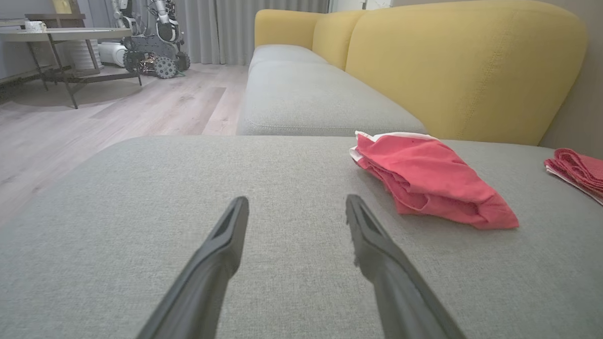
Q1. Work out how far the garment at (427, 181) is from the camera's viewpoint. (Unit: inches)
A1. 10 inches.

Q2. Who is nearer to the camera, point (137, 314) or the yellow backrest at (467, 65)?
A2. Point (137, 314).

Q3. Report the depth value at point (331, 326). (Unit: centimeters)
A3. 19 centimeters.

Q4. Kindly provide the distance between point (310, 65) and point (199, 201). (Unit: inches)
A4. 49 inches.

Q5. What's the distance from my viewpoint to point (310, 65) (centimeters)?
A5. 138 centimeters.

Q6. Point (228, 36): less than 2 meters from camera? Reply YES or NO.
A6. NO.

